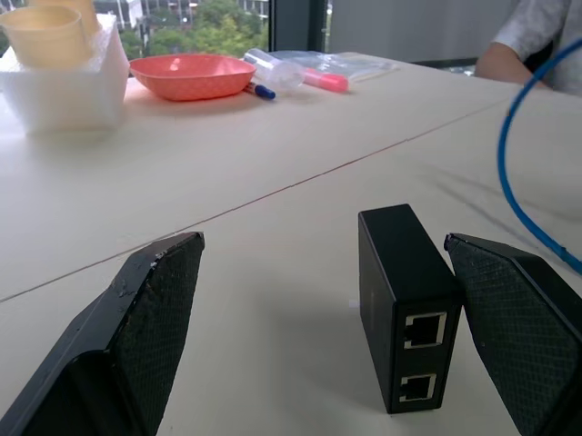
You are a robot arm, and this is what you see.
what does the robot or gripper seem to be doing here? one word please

grasping

In the actual world, the spot at pixel (406, 262) is how far from the small black box at (401, 304)?

About 1.8 cm

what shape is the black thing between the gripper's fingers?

a rectangular box

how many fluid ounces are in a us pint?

there are 16 us fluid ounces in a us pint.

Tell me how much more distant the spot at pixel (324, 303) is than the small black box at (401, 304).

About 7.0 cm

How far is the spot at pixel (235, 194) from me, looking through this camera?

About 25.6 cm

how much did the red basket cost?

can't tell from the photo

